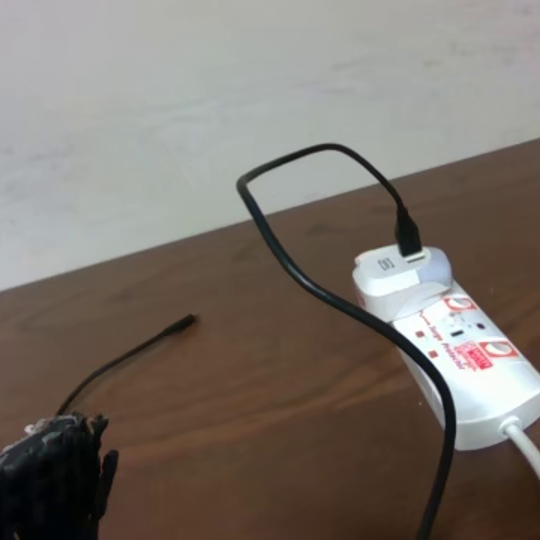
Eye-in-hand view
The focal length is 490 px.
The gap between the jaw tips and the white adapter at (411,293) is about 25.8 cm.
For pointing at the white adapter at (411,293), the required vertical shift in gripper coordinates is down.
